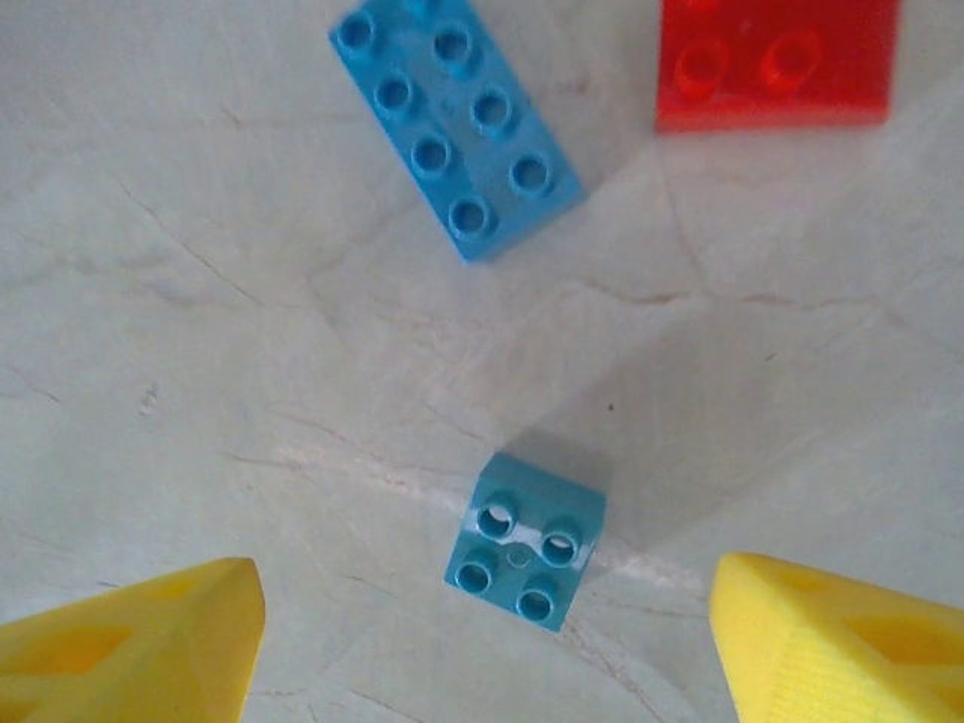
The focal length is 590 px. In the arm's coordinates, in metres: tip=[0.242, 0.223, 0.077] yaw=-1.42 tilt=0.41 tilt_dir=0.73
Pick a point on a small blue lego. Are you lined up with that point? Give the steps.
Small blue lego: pixel (524, 527)
Spot straight below the gripper: (531, 487)
Error right in the picture: about -0.001 m
Error up in the picture: about -0.009 m
Picture right, in the arm's axes = (cos(yaw), sin(yaw)) = (cos(-1.42), sin(-1.42)) = (0.150, -0.989)
Picture up, in the arm's axes = (-sin(yaw), cos(yaw)) = (0.989, 0.150)
Move = error right * picture right + error up * picture up = -0.001 * (0.150, -0.989) + (-0.009) * (0.989, 0.150) = (-0.009, 0.000) m
Target = tip + move = (0.242, 0.223) + (-0.009, 0.000) = (0.233, 0.223) m
Distance to move = sqrt((-0.009)^2 + 0.000^2) = 0.009 m
Lined up (within 0.02 m)? 0.009 < 0.02, so yes
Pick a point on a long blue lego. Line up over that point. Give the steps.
Long blue lego: pixel (455, 121)
Spot straight below the gripper: (531, 487)
Error right in the picture: about -0.017 m
Error up in the picture: about 0.083 m
Picture right, in the arm's axes = (cos(yaw), sin(yaw)) = (cos(-1.42), sin(-1.42)) = (0.150, -0.989)
Picture up, in the arm's axes = (-sin(yaw), cos(yaw)) = (0.989, 0.150)
Move = error right * picture right + error up * picture up = -0.017 * (0.150, -0.989) + 0.083 * (0.989, 0.150) = (0.080, 0.029) m
Target = tip + move = (0.242, 0.223) + (0.080, 0.029) = (0.322, 0.252) m
Distance to move = sqrt(0.080^2 + 0.029^2) = 0.085 m
Lined up before the move (within 0.02 m)? 0.085 >= 0.02, so no
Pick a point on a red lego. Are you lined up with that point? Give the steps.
Red lego: pixel (776, 61)
Spot straight below the gripper: (531, 487)
Error right in the picture: about 0.048 m
Error up in the picture: about 0.090 m
Picture right, in the arm's axes = (cos(yaw), sin(yaw)) = (cos(-1.42), sin(-1.42)) = (0.150, -0.989)
Picture up, in the arm's axes = (-sin(yaw), cos(yaw)) = (0.989, 0.150)
Move = error right * picture right + error up * picture up = 0.048 * (0.150, -0.989) + 0.090 * (0.989, 0.150) = (0.096, -0.034) m
Target = tip + move = (0.242, 0.223) + (0.096, -0.034) = (0.338, 0.189) m
Distance to move = sqrt(0.096^2 + (-0.034)^2) = 0.102 m
Lined up (within 0.02 m)? 0.102 >= 0.02, so no
